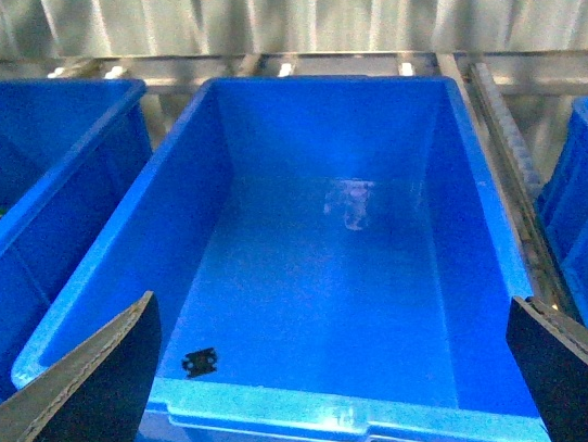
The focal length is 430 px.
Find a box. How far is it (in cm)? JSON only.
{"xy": [362, 411], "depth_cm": 24.4}
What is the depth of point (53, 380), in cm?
7.2
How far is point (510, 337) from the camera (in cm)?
10.5
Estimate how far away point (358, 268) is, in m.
0.575
